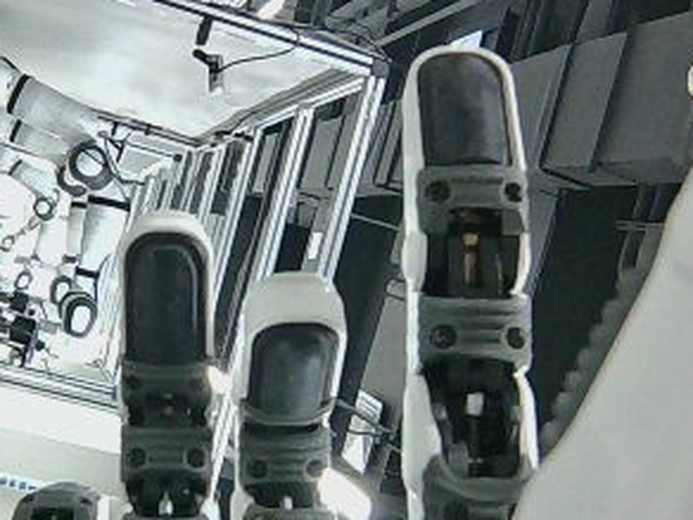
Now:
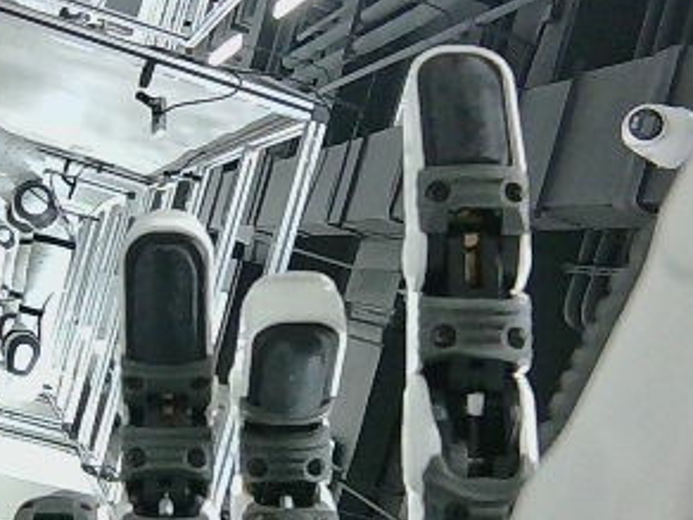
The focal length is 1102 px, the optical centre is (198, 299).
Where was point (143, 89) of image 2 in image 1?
[200, 46]
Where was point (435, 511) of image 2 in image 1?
on the gripper
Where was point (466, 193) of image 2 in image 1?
moved
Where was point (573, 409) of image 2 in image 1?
on the gripper
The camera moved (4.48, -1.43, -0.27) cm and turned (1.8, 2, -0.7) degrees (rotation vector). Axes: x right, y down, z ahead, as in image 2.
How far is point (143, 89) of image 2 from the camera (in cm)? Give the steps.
Match in image 1: (200, 46)
Lens distortion: small
With the camera's turn undone = (200, 46) rotated by (-1.8, -2, 0.7) degrees = (164, 82)
Disparity in x = 164 - 143 = 21 px
Pixels from centre = 164 - 198 = -34 px
Depth = (focal length * move right - pixels from centre * move ahead) / disparity = (1102 * 4.48 - (-34) * (-0.27)) / 21 = (4936.96 - 9.18) / 21 = 4927.78 / 21 = 234.7 cm
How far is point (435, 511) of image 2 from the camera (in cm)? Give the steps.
Match in image 1: it moves with the camera, so can't triangulate
Depth ≈ 17.8 cm
